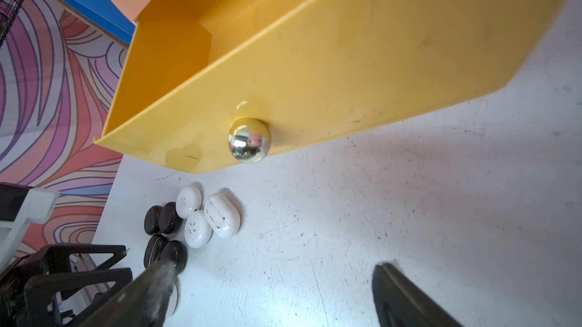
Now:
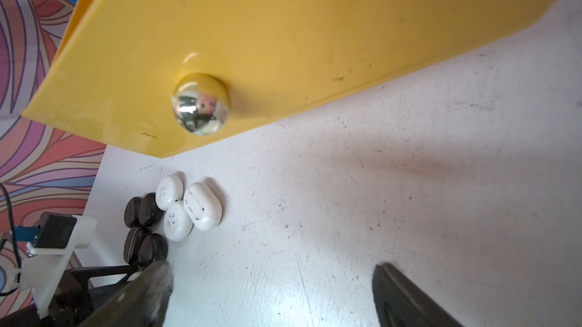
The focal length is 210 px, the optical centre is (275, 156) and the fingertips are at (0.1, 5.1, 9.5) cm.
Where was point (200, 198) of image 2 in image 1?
[220, 208]
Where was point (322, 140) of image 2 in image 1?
[333, 157]
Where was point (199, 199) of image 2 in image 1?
[219, 209]
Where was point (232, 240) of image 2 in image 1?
[250, 247]
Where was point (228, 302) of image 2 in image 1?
[247, 305]
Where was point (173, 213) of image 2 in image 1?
[193, 221]
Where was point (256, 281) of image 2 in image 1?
[274, 284]
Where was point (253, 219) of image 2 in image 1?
[270, 228]
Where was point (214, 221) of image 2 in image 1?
[233, 229]
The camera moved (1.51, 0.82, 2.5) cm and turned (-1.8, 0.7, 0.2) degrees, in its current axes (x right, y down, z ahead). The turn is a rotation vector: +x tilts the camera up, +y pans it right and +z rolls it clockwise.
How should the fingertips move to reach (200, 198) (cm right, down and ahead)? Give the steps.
Same point in image 1: (220, 208)
Lens distortion: small
Corrected for the turn = (220, 208) rotated by (1.8, -0.7, -0.2) degrees = (218, 201)
Disparity in x = 218 - 200 = 18 px
Pixels from centre = 218 - 275 = -57 px
Depth = (focal length * move right - pixels from centre * move ahead) / disparity = (210 * 1.51 - (-57) * 2.5) / 18 = (317.1 - (-142.5)) / 18 = 459.6 / 18 = 25.5 cm
Right of the camera: about -9.2 cm
Down from the camera: about 4.8 cm
Offset = (right, down, depth) - fingertips = (-9.2, 4.8, 25.5) - (0.1, 5.1, 9.5) = (-9.3, -0.3, 16.0) cm
Would closing now pinch that exact spot? no
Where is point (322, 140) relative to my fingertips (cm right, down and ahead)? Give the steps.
Same point in image 1: (333, 157)
Lens distortion: small, but non-square pixels can throw off triangulation
Depth: about 20.8 cm
Right of the camera = (x - centre x) * depth / focal length = (322 - 275) * 20.8 / 210 = 4.7 cm
Down from the camera = (y - centre y) * depth / focal length = (140 - 156) * 20.8 / 210 = -1.6 cm
Offset = (right, down, depth) - fingertips = (4.7, -1.6, 20.8) - (0.1, 5.1, 9.5) = (4.6, -6.7, 11.3) cm
Would closing now pinch that exact spot? no
